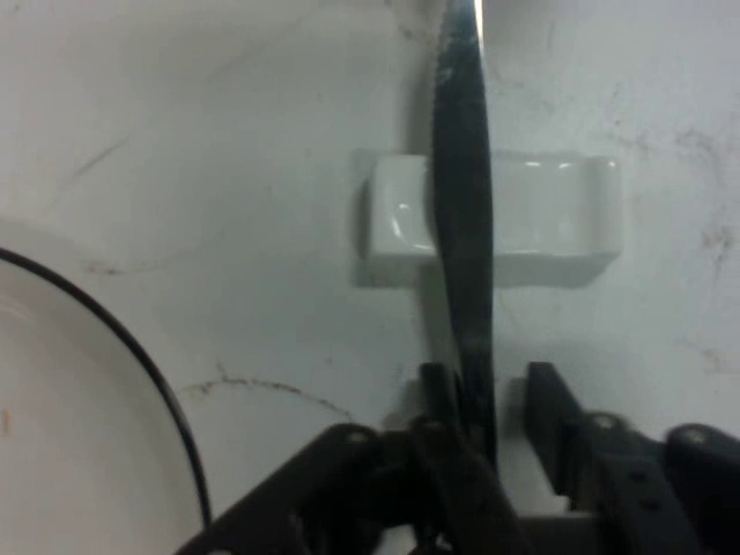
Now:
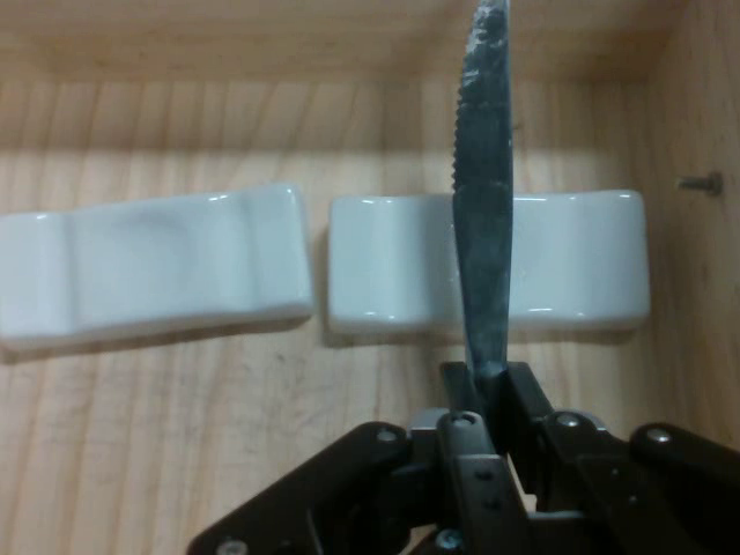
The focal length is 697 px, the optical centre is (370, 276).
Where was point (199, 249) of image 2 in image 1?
out of view
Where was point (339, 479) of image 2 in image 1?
on the gripper
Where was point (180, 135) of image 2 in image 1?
out of view
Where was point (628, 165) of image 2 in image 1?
out of view
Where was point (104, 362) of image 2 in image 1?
out of view
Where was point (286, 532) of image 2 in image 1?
on the gripper
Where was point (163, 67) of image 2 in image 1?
out of view
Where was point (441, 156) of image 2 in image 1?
out of view
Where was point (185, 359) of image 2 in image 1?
out of view
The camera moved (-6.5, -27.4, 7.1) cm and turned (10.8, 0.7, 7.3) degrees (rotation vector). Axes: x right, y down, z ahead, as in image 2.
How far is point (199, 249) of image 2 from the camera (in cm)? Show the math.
Same point in image 1: out of view, so can't triangulate
Depth ≈ 23.3 cm
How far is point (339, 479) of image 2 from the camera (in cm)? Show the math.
Same point in image 1: it moves with the camera, so can't triangulate
Depth ≈ 11.9 cm
